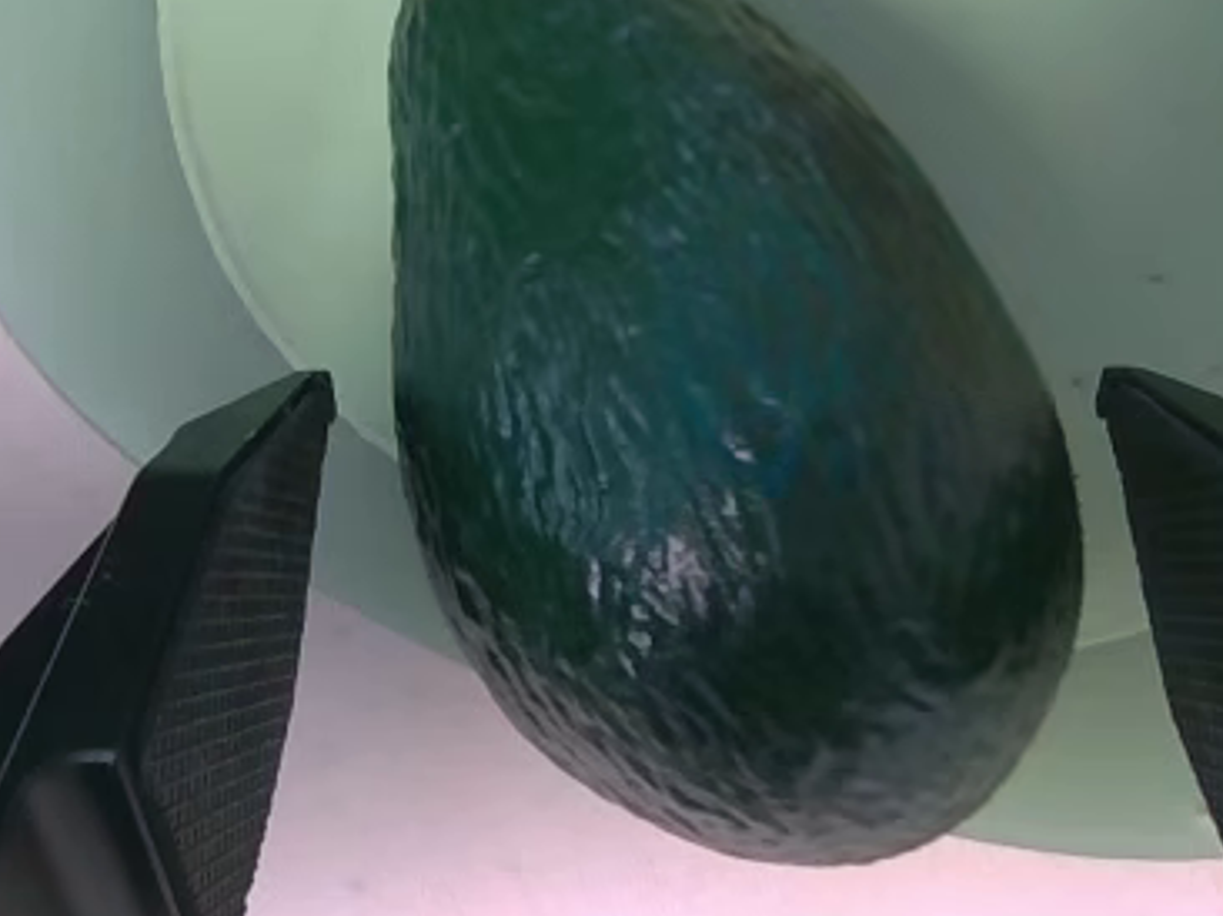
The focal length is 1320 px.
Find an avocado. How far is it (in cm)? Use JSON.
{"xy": [736, 452], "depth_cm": 9.0}
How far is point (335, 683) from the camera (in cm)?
15.7
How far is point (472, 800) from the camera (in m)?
0.16
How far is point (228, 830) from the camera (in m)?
0.09
